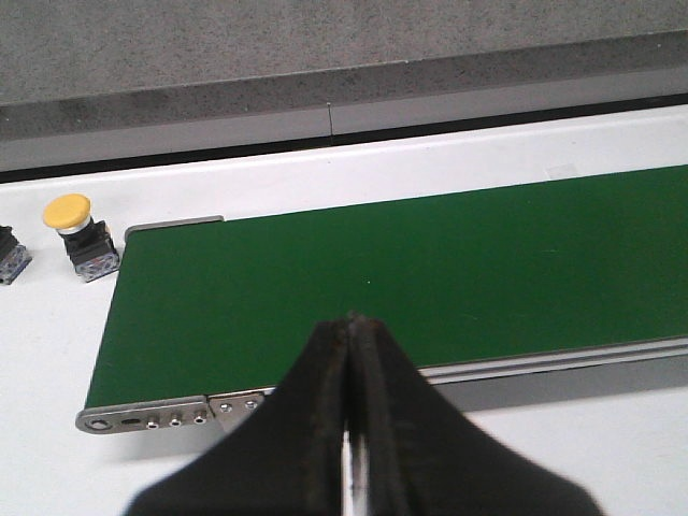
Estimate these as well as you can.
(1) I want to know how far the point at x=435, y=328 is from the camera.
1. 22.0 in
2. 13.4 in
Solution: 2
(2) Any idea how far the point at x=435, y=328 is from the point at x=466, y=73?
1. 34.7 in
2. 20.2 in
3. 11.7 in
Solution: 3
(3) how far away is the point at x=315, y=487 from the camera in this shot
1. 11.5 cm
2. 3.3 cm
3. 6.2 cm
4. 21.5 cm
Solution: 3
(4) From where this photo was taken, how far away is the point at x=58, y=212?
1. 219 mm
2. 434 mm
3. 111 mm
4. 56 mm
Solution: 2
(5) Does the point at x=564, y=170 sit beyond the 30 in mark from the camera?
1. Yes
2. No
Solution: 2
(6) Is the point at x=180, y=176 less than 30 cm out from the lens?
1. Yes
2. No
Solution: 2
